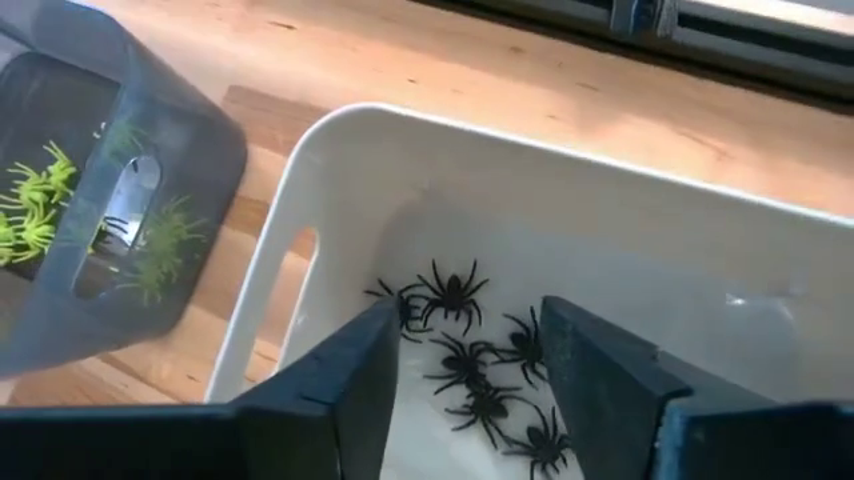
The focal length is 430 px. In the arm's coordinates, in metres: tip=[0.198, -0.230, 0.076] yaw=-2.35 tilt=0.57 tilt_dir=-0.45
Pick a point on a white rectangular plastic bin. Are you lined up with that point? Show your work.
White rectangular plastic bin: at (332, 174)
Going straight down, the gripper lands at: (498, 313)
Error right in the image ≈ -0.049 m
Error up in the image ≈ 0.046 m
Image right, in the arm's axes = (cos(yaw), sin(yaw)) = (cos(-2.35), sin(-2.35)) = (-0.703, -0.711)
Image up, in the arm's axes = (-sin(yaw), cos(yaw)) = (0.711, -0.703)
Move = error right × image right + error up × image up = -0.049 × (-0.703, -0.711) + 0.046 × (0.711, -0.703) = (0.067, 0.003) m
Target = tip + move = (0.198, -0.230) + (0.067, 0.003) = (0.265, -0.227) m
Length of the move = √(0.067² + 0.003²) = 0.067 m
Lined up (within 0.02 m)? 0.067 ≥ 0.02, so no
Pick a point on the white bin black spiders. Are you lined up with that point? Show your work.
White bin black spiders: at (454, 294)
Going straight down, the gripper lands at: (498, 313)
Error right in the image ≈ -0.018 m
Error up in the image ≈ 0.009 m
Image right, in the arm's axes = (cos(yaw), sin(yaw)) = (cos(-2.35), sin(-2.35)) = (-0.703, -0.711)
Image up, in the arm's axes = (-sin(yaw), cos(yaw)) = (0.711, -0.703)
Move = error right × image right + error up × image up = -0.018 × (-0.703, -0.711) + 0.009 × (0.711, -0.703) = (0.019, 0.006) m
Target = tip + move = (0.198, -0.230) + (0.019, 0.006) = (0.217, -0.224) m
Length of the move = √(0.019² + 0.006²) = 0.01992 m
Lined up (within 0.02 m)? 0.01992 < 0.02, so yes
